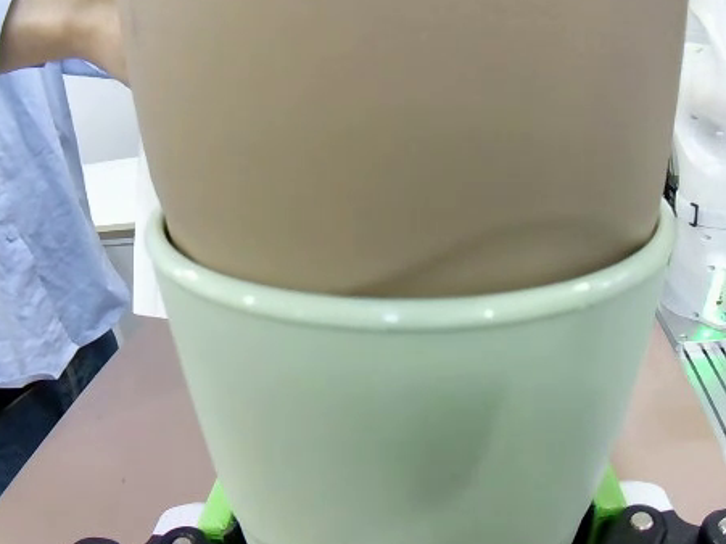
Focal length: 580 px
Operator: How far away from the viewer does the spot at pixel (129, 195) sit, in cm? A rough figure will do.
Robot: 131cm.
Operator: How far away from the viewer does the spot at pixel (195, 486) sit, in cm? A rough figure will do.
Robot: 44cm.
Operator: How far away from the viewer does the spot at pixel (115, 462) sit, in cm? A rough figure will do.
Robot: 47cm.
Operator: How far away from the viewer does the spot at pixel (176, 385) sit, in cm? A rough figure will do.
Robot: 57cm.
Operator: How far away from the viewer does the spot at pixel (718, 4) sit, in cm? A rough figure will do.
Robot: 59cm.
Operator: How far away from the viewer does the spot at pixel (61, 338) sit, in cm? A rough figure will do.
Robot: 57cm.
